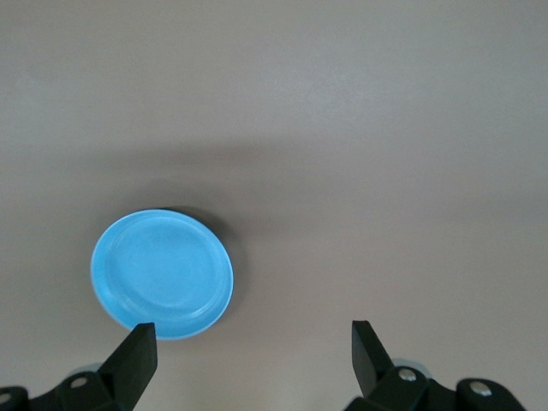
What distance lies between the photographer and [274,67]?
41.4 centimetres

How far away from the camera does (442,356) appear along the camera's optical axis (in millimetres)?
517

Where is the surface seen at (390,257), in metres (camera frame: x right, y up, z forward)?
(0.164, -0.073, 0.476)

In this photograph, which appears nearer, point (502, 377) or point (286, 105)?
point (286, 105)

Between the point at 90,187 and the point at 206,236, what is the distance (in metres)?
0.17

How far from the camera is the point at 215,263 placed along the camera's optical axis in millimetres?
472

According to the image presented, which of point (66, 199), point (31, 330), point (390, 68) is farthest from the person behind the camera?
point (31, 330)

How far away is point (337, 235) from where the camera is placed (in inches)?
18.46

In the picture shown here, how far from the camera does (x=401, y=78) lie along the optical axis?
0.41 metres

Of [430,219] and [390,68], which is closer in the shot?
[390,68]

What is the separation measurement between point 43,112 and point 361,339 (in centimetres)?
48.6

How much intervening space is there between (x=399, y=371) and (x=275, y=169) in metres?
0.36

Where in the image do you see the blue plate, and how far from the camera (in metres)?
(161, 274), 0.482 metres

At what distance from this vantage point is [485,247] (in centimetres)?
47.0

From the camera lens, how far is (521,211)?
457 millimetres

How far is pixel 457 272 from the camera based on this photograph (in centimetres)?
48.1

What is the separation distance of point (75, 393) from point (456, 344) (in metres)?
0.56

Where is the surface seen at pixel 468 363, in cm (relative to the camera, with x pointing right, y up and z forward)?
(30.5, -24.8, 51.9)
